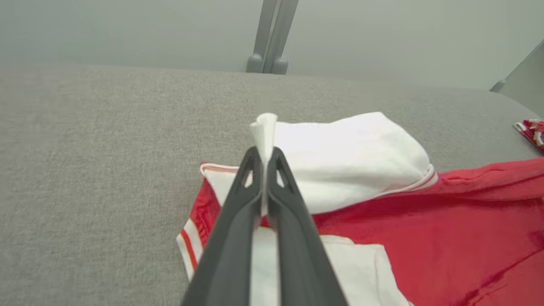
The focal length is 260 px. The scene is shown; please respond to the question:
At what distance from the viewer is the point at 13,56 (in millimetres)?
485

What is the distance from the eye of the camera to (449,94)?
478 mm

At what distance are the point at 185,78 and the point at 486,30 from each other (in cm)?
93.7

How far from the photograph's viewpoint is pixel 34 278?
143mm

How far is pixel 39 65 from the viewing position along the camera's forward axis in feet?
0.885

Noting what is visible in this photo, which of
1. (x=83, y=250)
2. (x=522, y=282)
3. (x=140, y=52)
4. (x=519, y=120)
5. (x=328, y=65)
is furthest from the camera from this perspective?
(x=328, y=65)

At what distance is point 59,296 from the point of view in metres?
0.141

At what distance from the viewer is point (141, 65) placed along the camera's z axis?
582 millimetres

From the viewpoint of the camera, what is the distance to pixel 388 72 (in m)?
0.796

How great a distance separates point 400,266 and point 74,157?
280 mm

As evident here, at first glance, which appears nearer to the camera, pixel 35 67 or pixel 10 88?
pixel 10 88

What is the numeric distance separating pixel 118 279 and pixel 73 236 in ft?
0.146

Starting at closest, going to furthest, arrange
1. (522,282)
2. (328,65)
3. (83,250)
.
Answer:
1. (83,250)
2. (522,282)
3. (328,65)

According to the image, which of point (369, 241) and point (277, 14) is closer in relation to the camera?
point (369, 241)

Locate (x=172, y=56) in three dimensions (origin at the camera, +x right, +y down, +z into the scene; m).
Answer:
(-0.240, -0.233, 0.586)

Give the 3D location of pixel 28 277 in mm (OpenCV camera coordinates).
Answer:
(-148, 77, 142)

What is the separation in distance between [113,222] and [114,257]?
25 millimetres

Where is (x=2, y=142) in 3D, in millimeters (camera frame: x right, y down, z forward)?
(-228, -8, 192)

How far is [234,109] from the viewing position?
28.5 centimetres

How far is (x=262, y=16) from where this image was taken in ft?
1.873

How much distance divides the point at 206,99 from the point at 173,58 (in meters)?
0.381

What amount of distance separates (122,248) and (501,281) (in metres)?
0.302

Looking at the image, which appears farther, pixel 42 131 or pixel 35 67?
pixel 35 67
